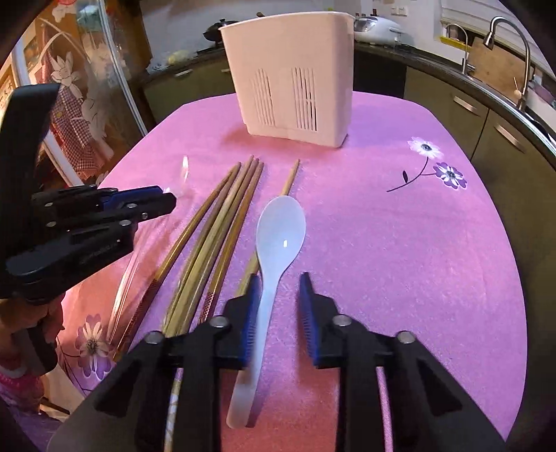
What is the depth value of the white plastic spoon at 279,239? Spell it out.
six inches
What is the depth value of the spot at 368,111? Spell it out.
twelve inches
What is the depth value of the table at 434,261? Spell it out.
five inches
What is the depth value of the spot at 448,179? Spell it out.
seven inches
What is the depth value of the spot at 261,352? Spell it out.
four inches
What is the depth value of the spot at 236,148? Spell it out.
ten inches
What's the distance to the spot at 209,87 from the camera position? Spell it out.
forty-seven inches
